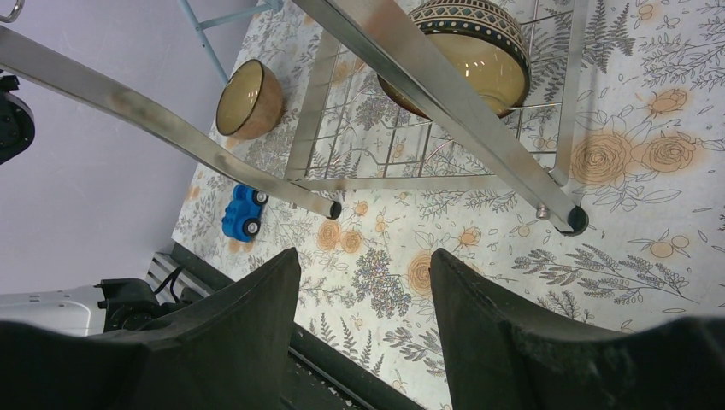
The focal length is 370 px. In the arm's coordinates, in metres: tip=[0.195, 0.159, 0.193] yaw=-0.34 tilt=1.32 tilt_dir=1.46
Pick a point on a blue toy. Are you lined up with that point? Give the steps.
Blue toy: at (240, 221)
Going straight down, the gripper lands at: (529, 298)
Error right in the image ≈ -0.375 m
Error up in the image ≈ 0.138 m
Image right, in the arm's axes = (cos(yaw), sin(yaw)) = (cos(-0.34), sin(-0.34)) = (0.943, -0.333)
Image up, in the arm's axes = (-sin(yaw), cos(yaw)) = (0.333, 0.943)
Move = error right × image right + error up × image up = -0.375 × (0.943, -0.333) + 0.138 × (0.333, 0.943) = (-0.308, 0.255) m
Goal = tip + move = (0.195, 0.159) + (-0.308, 0.255) = (-0.113, 0.414) m
Length of the move = √((-0.308)² + 0.255²) = 0.400 m
Lined up (within 0.02 m)? 0.400 ≥ 0.02, so no
